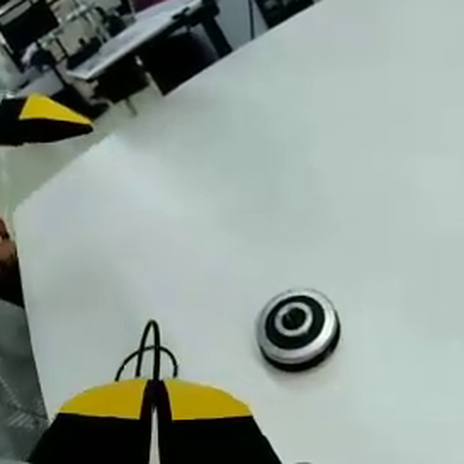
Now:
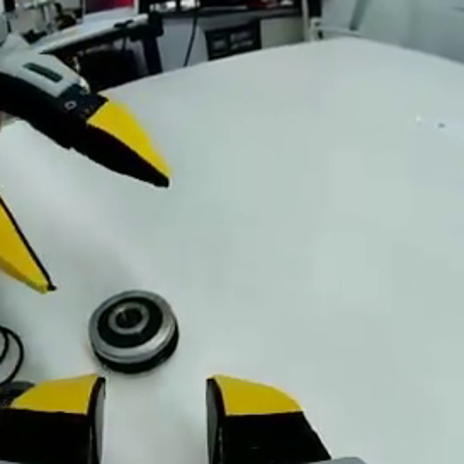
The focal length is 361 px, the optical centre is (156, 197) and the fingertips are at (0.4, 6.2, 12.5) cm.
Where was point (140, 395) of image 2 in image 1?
[309, 390]
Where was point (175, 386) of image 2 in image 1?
[344, 378]
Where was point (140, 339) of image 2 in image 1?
[306, 338]
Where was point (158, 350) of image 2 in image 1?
[324, 347]
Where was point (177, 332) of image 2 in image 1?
[339, 327]
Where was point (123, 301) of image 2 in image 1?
[285, 302]
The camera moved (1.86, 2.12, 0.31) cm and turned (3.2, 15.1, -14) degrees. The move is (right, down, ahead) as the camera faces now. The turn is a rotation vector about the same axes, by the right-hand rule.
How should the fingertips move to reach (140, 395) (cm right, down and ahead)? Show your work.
Same point in image 1: (309, 390)
Lens distortion: too large to triangulate
Depth by eye ≈ 14.7 cm
Right of the camera ≈ -0.7 cm
Down from the camera ≈ 9.0 cm
Offset = (right, down, depth) − fingertips = (-0.7, 9.0, 14.7) − (0.4, 6.2, 12.5) = (-1.1, 2.8, 2.2) cm
Between the fingers? no
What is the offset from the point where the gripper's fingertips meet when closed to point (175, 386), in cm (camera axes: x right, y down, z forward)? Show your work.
Same point in image 1: (344, 378)
Lens distortion: too large to triangulate
Depth by eye ≈ 14.9 cm
Right of the camera ≈ 0.9 cm
Down from the camera ≈ 8.7 cm
Offset = (right, down, depth) − fingertips = (0.9, 8.7, 14.9) − (0.4, 6.2, 12.5) = (0.5, 2.5, 2.4) cm
Between the fingers? no
